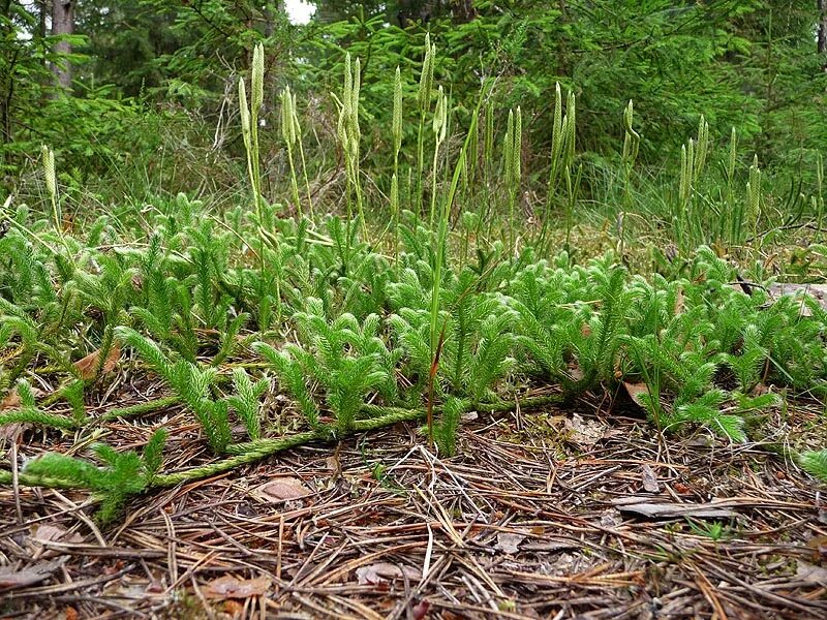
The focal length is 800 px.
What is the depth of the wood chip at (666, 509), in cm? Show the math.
Endpoints: (611, 502), (736, 515)
Real size: about 5.1 cm
Size in pixels = sqrt((736 - 611)^2 + (515 - 502)^2) = 126 px
Distance = focal length * real size / size in pixels = 800 * 5.1 / 126 = 32.4 cm
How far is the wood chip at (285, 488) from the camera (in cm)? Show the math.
Endpoints: (250, 495), (306, 486)
Real size: about 2.4 cm
Size in pixels = sqrt((306 - 250)^2 + (495 - 486)^2) = 57 px
Distance = focal length * real size / size in pixels = 800 * 2.4 / 57 = 33.7 cm
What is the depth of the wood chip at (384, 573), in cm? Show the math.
Endpoints: (356, 576), (419, 570)
Real size: about 2.3 cm
Size in pixels = sqrt((419 - 356)^2 + (576 - 570)^2) = 63 px
Distance = focal length * real size / size in pixels = 800 * 2.3 / 63 = 29.2 cm
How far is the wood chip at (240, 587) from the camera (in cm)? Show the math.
Endpoints: (201, 588), (270, 586)
Real size: about 2.4 cm
Size in pixels = sqrt((270 - 201)^2 + (588 - 586)^2) = 69 px
Distance = focal length * real size / size in pixels = 800 * 2.4 / 69 = 27.8 cm
